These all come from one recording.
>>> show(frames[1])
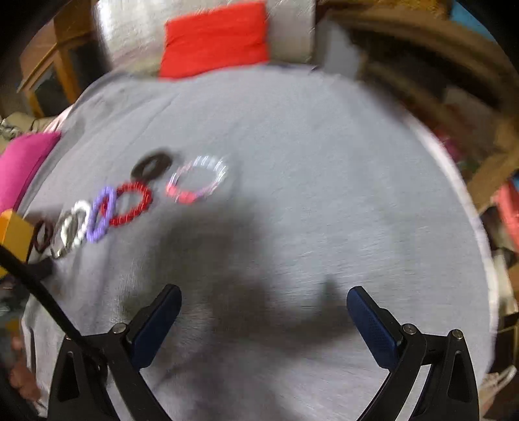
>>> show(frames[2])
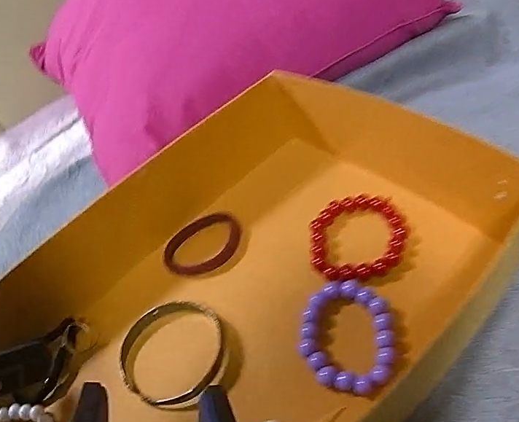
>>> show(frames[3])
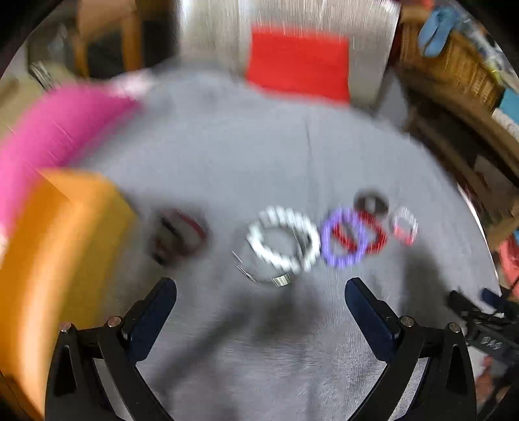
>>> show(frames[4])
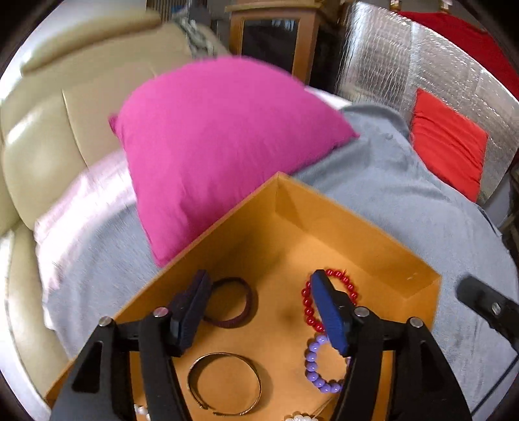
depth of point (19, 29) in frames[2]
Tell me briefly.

Somewhere near 53.5 centimeters.

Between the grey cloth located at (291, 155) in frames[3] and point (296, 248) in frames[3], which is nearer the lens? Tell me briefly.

Should be point (296, 248) in frames[3].

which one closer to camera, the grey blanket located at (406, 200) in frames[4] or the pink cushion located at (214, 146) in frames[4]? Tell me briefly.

Pretty sure it's the pink cushion.

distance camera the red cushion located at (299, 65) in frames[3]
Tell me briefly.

Depth: 55.2 centimeters.

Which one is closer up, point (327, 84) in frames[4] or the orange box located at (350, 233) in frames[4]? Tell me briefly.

The closer one is the orange box located at (350, 233) in frames[4].

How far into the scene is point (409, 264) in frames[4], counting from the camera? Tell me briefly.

Looks like 14.0 centimeters.

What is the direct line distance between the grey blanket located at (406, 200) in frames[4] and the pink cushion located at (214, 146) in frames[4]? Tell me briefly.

roughly 33.7 centimeters

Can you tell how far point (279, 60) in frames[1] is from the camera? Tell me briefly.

I'd say 61.4 centimeters.

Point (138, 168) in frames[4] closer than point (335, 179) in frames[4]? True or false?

True

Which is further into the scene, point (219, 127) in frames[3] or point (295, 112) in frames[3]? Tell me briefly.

The more distant is point (295, 112) in frames[3].

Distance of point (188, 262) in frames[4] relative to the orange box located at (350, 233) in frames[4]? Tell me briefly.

Roughly 14.4 centimeters in a straight line.

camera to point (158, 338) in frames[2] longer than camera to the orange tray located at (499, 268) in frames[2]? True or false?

True

